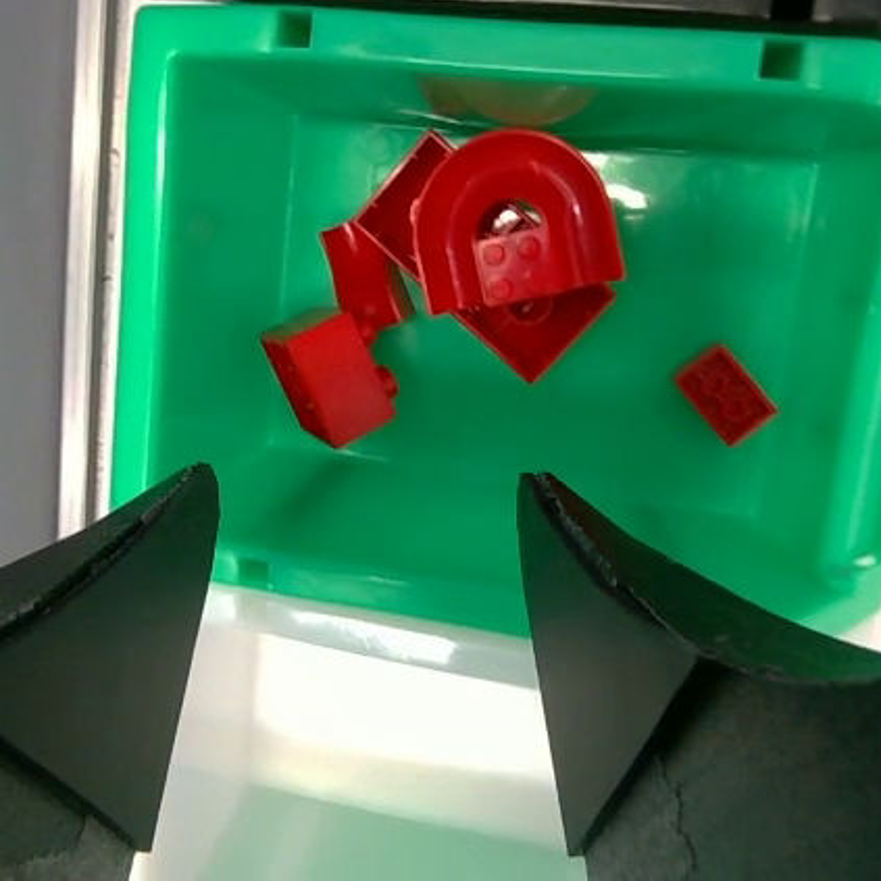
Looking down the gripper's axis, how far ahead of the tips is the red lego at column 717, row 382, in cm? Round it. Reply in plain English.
To be level with the red lego at column 717, row 382, the gripper must still advance 6 cm.

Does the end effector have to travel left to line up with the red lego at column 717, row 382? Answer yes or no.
no

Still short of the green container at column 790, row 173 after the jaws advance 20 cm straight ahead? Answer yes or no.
no

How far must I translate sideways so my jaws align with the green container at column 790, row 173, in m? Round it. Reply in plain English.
Measured left/right from the fingertips, the green container at column 790, row 173 sits 0.11 m to the right.

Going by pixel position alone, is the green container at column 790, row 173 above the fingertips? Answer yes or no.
Yes.

